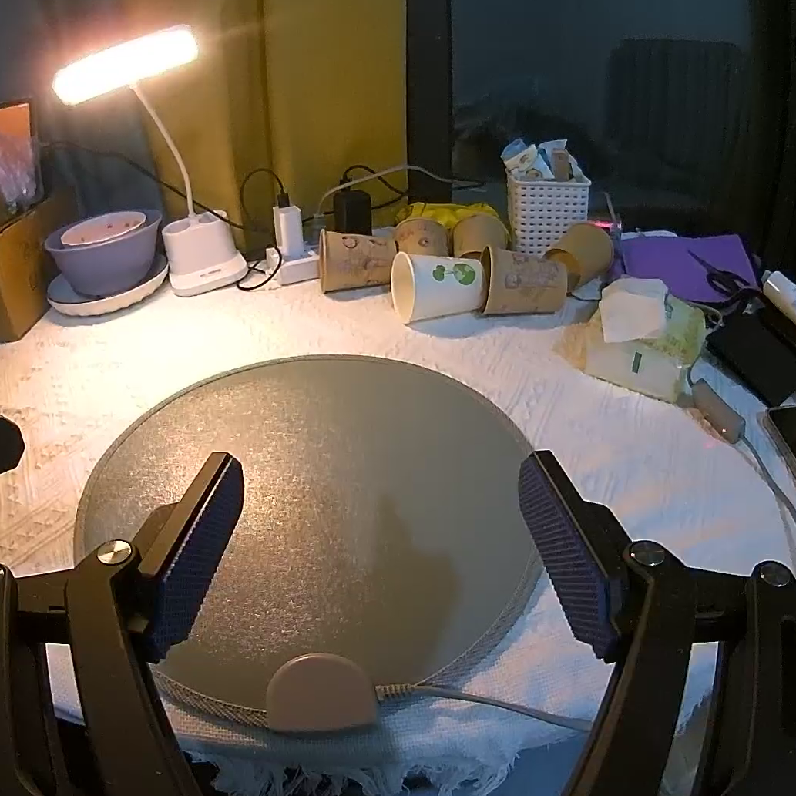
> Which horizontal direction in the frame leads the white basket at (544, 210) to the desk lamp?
left
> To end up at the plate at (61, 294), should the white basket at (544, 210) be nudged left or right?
left
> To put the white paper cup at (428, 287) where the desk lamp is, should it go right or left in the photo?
left
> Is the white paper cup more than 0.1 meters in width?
no
